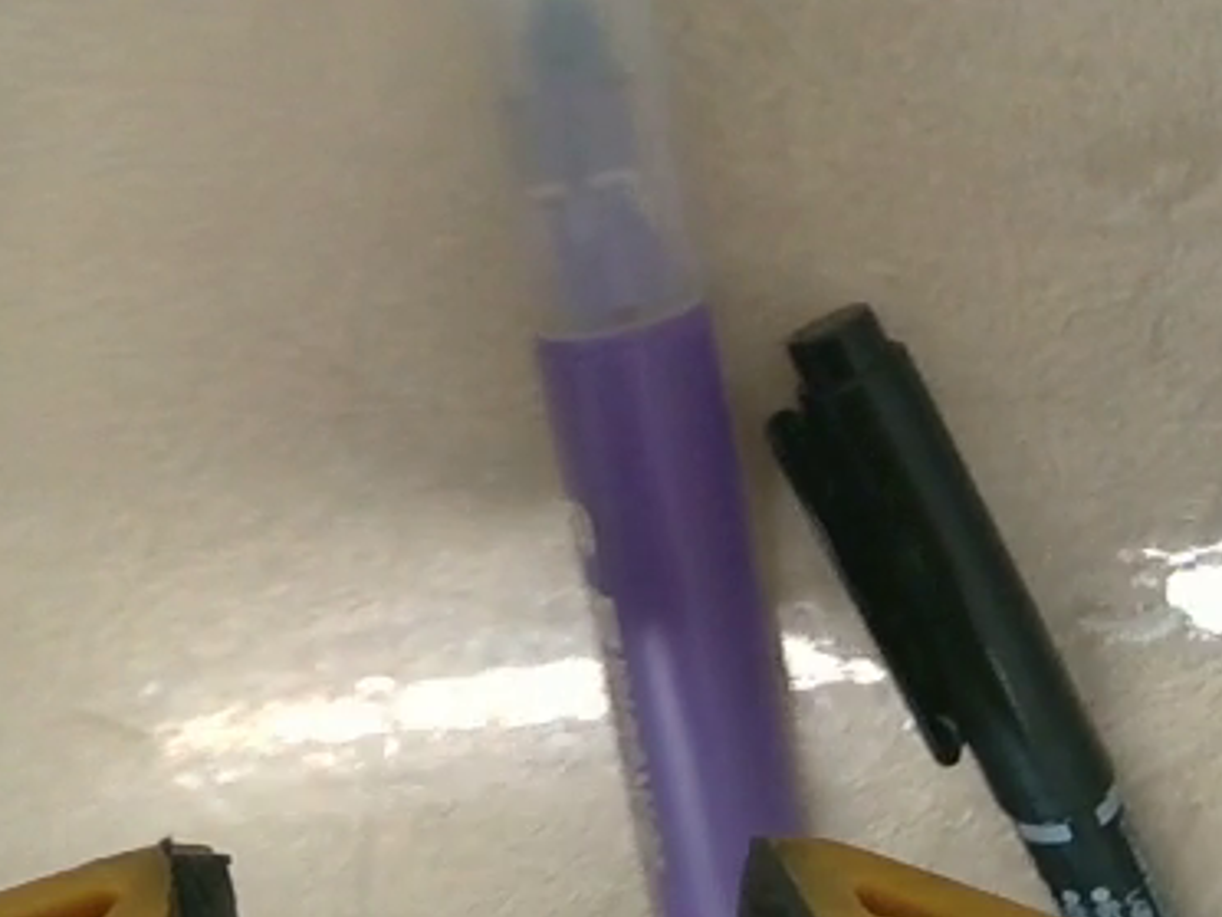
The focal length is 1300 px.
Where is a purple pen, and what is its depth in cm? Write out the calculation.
Location: (629, 353)
Endpoints: (586, 559), (748, 529)
Apparent span = √((748 - 586)² + (559 - 529)²) = 165 px
Physical span ≈ 1.4 cm
Distance from the camera = focal length · physical span / apparent span = 1300 · 1.4 / 165 = 11.0 cm
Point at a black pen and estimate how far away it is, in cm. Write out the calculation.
Location: (868, 458)
Endpoints: (899, 688), (1040, 618)
Apparent span = √((1040 - 899)² + (688 - 618)²) = 157 px
Physical span ≈ 1.3 cm
Distance from the camera = focal length · physical span / apparent span = 1300 · 1.3 / 157 = 10.8 cm
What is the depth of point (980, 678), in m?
0.109
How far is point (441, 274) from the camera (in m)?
0.117
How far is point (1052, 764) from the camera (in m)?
0.109
